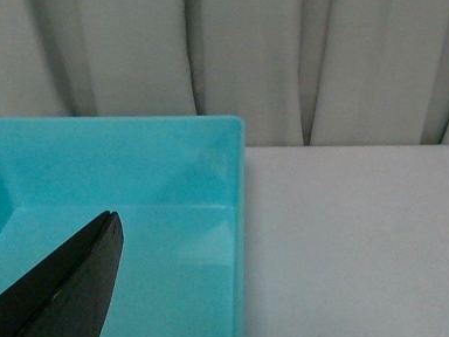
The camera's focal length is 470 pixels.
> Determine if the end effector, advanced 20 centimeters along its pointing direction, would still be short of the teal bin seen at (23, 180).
yes
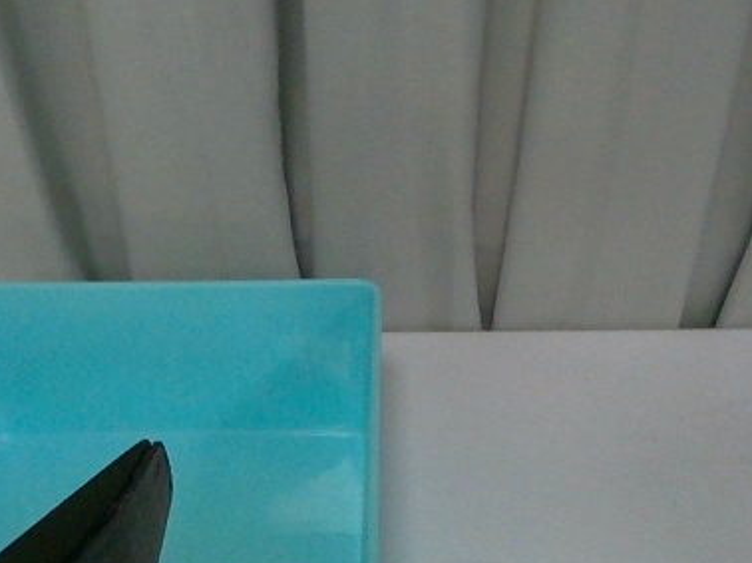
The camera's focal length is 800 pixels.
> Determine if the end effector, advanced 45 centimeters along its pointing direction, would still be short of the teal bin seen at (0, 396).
no
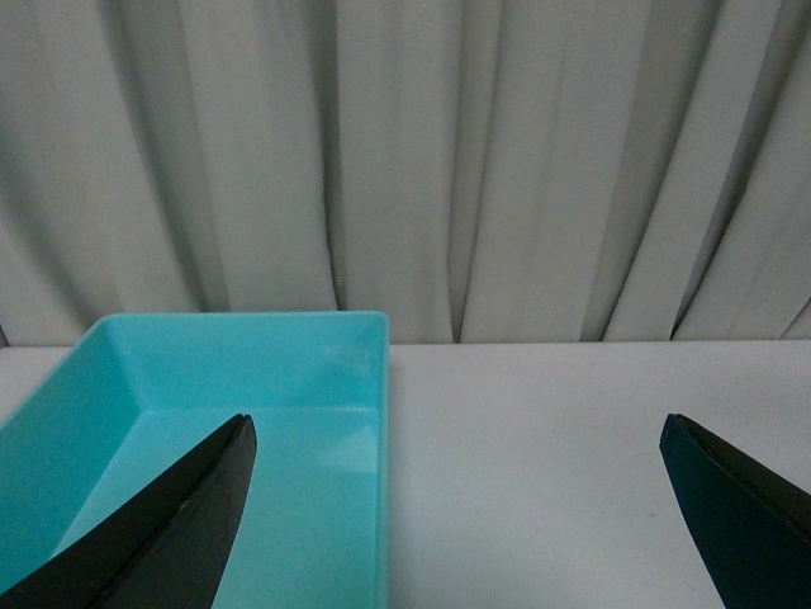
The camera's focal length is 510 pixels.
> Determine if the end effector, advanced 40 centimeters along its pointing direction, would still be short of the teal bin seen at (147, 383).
no
